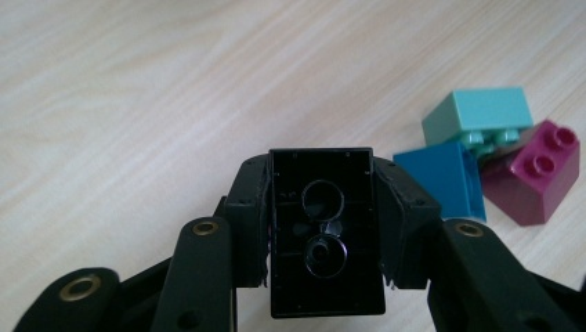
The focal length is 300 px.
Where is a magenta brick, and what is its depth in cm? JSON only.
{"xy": [530, 176], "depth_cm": 12.1}
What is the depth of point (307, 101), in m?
0.163
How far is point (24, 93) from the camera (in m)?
0.164
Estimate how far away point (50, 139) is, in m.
0.157
